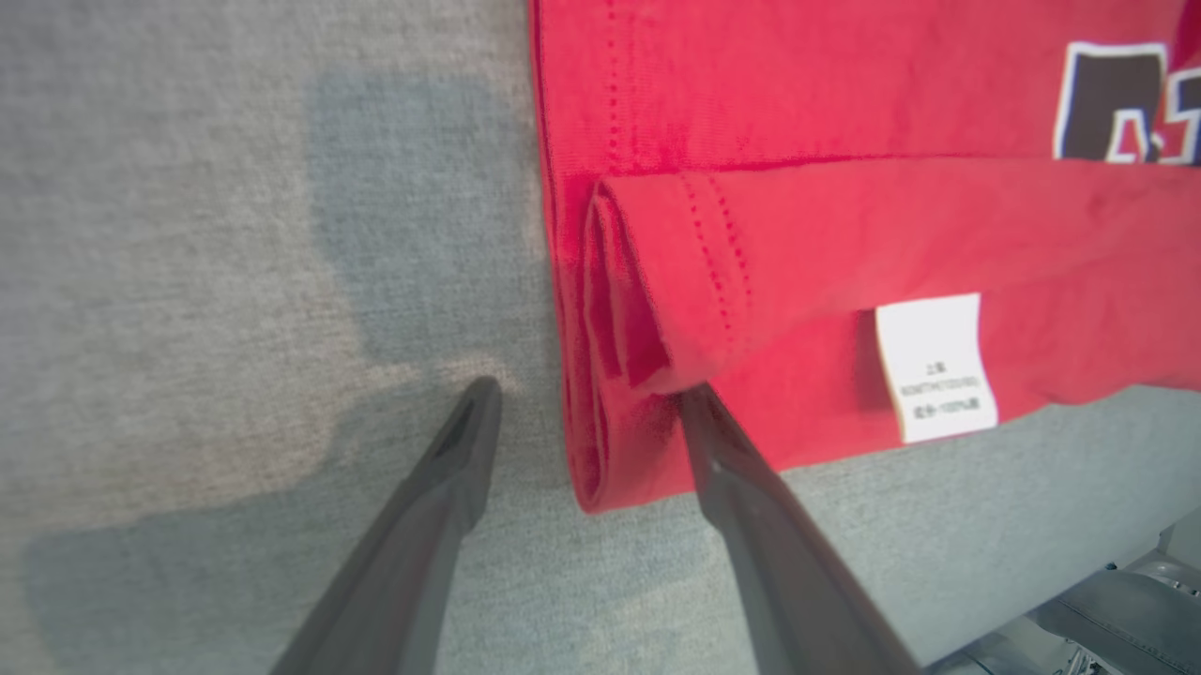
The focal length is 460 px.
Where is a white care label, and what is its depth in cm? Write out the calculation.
Position in the image: (952, 390)
Opposite edges: (926, 299), (946, 435)
Size in pixels = sqrt((946 - 926)^2 + (435 - 299)^2) = 137 px
Physical size: about 3.3 cm
Distance = focal length * physical size / size in pixels = 460 * 3.3 / 137 = 11.1 cm
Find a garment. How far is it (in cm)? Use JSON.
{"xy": [814, 156], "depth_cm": 9.9}
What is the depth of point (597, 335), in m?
0.089
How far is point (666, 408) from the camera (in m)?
0.099
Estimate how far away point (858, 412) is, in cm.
12.1
